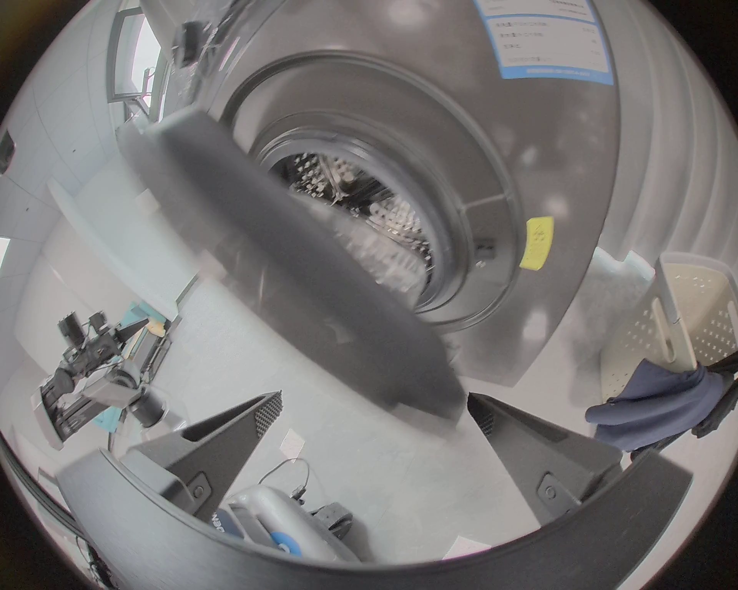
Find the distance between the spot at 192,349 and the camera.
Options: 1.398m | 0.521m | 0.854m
1.398m

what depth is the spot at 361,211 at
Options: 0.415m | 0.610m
0.610m

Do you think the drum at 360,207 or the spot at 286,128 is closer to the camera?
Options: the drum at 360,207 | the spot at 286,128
the spot at 286,128

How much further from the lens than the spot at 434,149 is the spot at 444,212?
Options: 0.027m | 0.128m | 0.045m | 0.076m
0.045m

